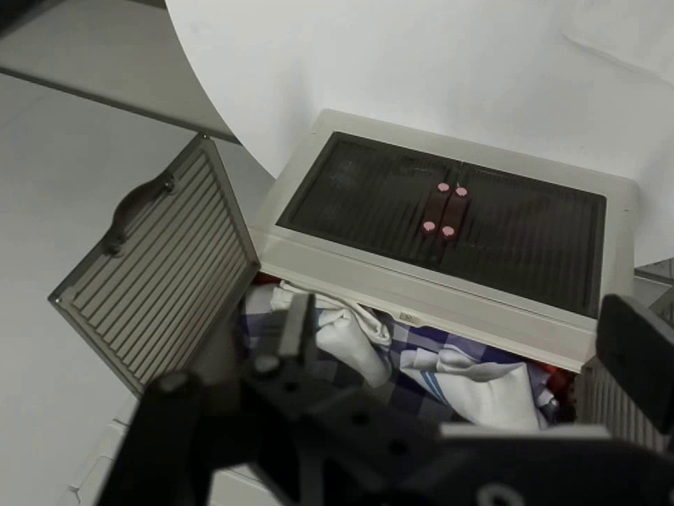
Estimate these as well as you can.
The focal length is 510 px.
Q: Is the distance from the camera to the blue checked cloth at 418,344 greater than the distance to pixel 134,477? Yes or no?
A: Yes
